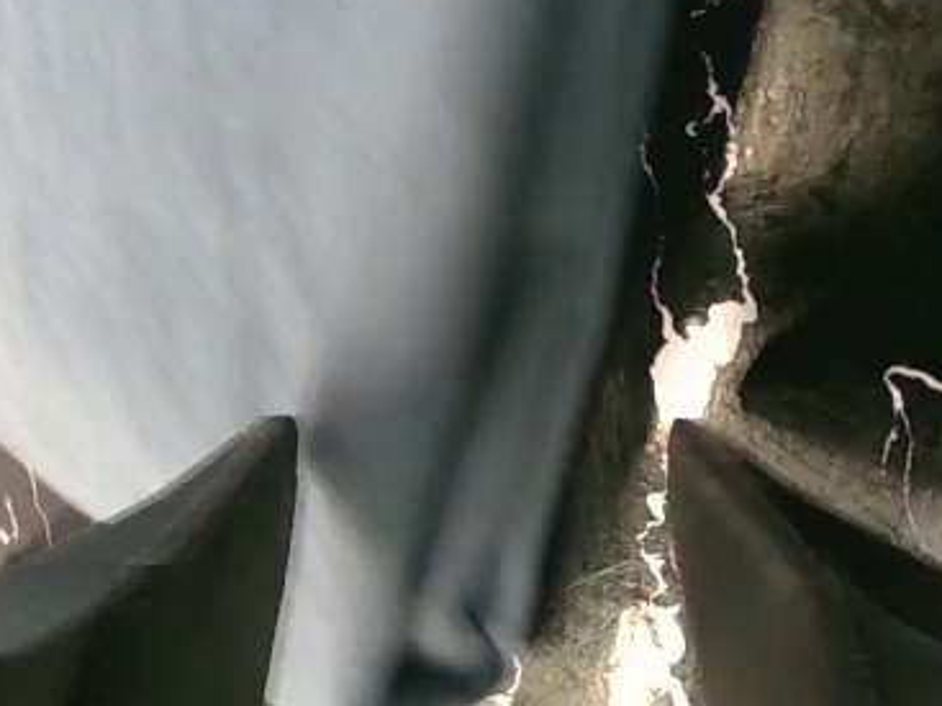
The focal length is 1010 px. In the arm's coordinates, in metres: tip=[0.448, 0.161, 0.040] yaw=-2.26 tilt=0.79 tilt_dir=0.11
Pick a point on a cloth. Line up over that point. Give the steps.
Cloth: at (209, 21)
Going straight down, the gripper lands at: (563, 385)
Offset right in the image ≈ -0.065 m
Offset up in the image ≈ 0.057 m
Image right, in the arm's axes = (cos(yaw), sin(yaw)) = (cos(-2.26), sin(-2.26)) = (-0.636, -0.772)
Image up, in the arm's axes = (-sin(yaw), cos(yaw)) = (0.772, -0.636)
Move = offset right × image right + offset up × image up = -0.065 × (-0.636, -0.772) + 0.057 × (0.772, -0.636) = (0.085, 0.014) m
Target = tip + move = (0.448, 0.161) + (0.085, 0.014) = (0.533, 0.175) m
Distance to move = √(0.085² + 0.014²) = 0.086 m
Lined up before moving (within 0.02 m)? 0.086 ≥ 0.02, so no
